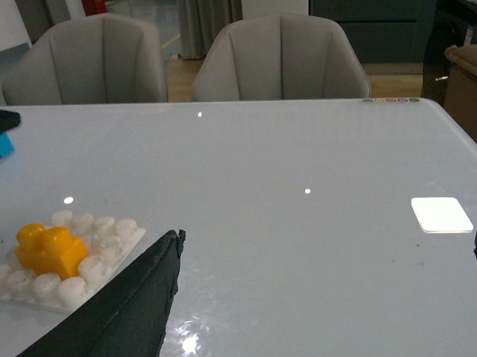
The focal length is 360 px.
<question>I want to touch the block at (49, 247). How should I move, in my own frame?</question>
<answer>24.3cm to the left, 19.1cm down and 18.3cm forward</answer>
